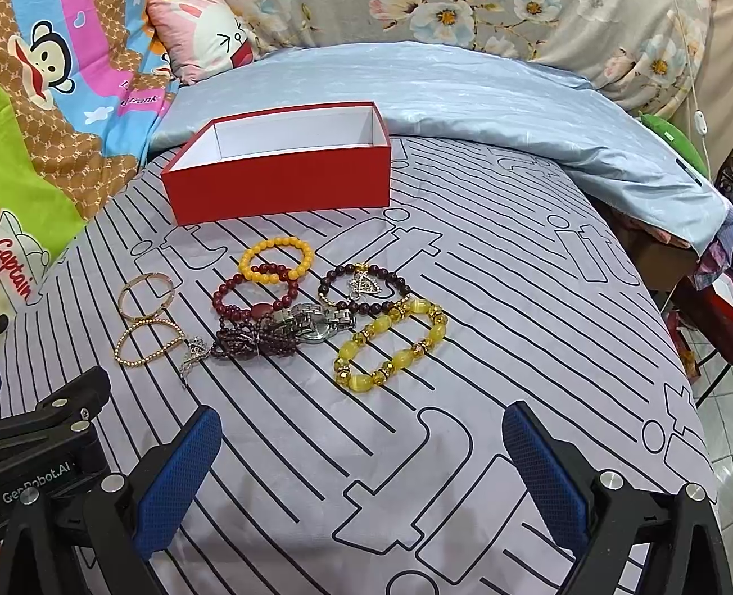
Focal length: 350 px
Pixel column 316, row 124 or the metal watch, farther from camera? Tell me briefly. Pixel column 316, row 124.
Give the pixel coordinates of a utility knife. This photo doesn't show any utility knife.
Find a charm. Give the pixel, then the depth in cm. column 364, row 286, 26 cm
